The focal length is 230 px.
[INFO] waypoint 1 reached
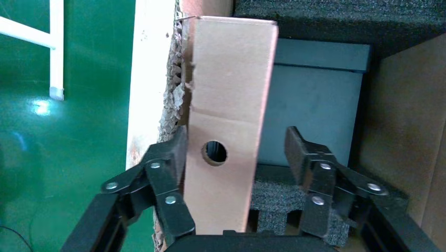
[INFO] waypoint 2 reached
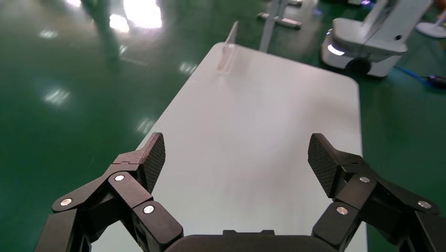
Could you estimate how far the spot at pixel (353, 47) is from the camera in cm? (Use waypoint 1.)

Around 32.7 cm.

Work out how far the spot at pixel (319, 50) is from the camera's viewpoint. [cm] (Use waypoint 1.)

Around 33.9 cm.

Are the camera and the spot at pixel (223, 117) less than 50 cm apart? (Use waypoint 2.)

No.

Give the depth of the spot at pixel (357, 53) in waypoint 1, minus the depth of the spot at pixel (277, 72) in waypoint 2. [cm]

-54.3 cm.

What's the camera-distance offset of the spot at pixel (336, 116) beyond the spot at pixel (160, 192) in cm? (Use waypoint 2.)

Around 25.5 cm.

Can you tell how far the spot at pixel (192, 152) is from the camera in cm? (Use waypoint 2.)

Around 59.9 cm.

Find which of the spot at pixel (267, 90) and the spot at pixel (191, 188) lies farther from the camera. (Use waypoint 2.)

The spot at pixel (267, 90).

